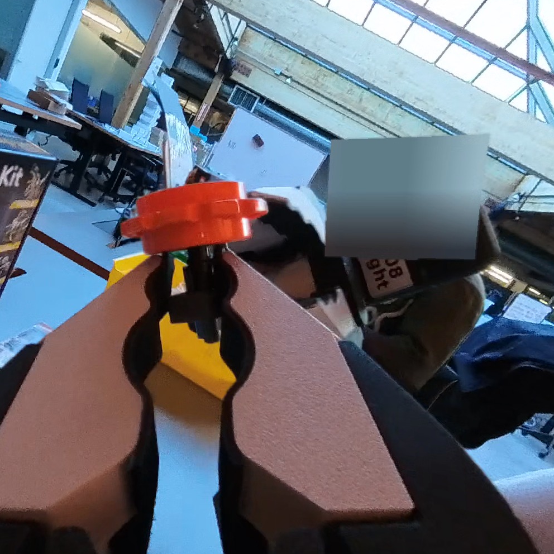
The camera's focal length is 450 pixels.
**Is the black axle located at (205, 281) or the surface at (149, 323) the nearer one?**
surface at (149, 323)

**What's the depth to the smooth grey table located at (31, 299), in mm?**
598

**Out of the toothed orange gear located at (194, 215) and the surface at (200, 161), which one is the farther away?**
surface at (200, 161)

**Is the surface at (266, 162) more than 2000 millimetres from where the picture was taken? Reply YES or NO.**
YES

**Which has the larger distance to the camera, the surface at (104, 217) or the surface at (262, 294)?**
surface at (104, 217)

